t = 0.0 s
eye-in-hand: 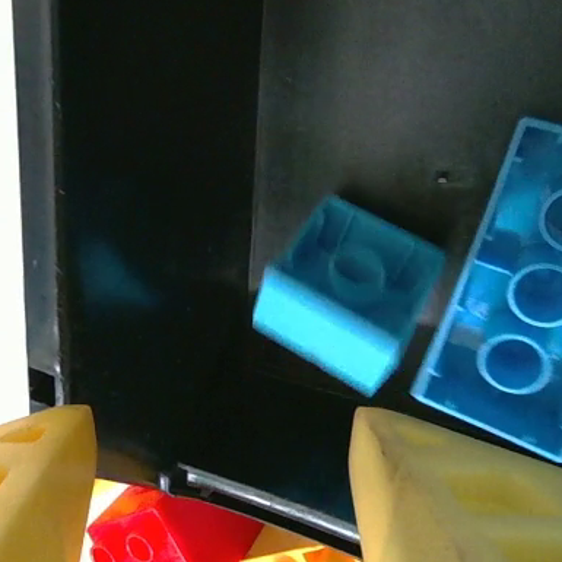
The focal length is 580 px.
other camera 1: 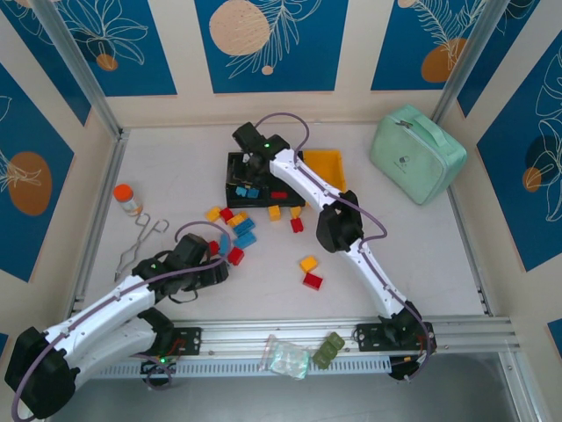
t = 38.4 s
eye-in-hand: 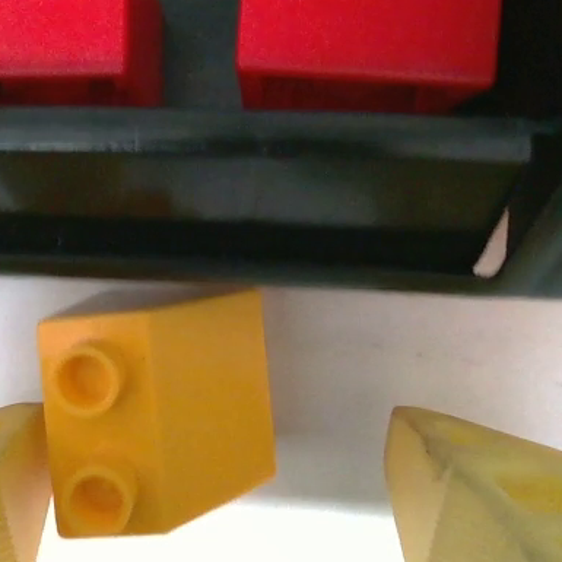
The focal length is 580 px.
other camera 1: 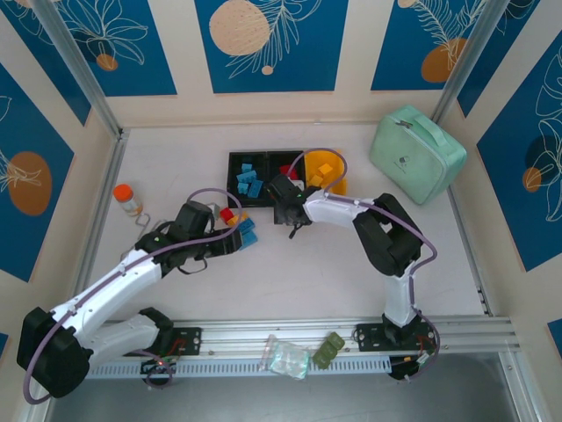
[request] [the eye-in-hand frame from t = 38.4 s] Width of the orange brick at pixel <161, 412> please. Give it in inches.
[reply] 1.4
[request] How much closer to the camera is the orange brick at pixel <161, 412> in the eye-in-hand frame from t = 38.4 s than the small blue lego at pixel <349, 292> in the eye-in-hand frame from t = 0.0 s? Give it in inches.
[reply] 1.8
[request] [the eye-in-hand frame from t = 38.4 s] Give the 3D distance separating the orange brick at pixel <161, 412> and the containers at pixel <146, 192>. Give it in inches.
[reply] 1.3
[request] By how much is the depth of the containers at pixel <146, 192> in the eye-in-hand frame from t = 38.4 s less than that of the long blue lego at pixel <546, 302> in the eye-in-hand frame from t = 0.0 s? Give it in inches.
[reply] 1.7
